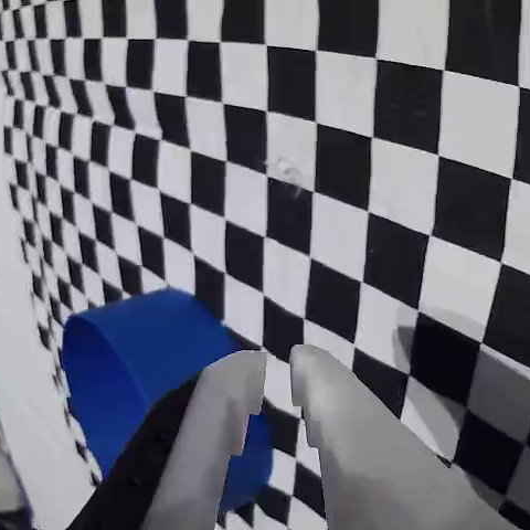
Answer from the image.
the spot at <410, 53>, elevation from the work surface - 0 inches.
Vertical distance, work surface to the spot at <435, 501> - 3 inches.
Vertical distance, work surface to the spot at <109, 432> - 1 inch.
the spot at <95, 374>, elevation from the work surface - 1 inch.
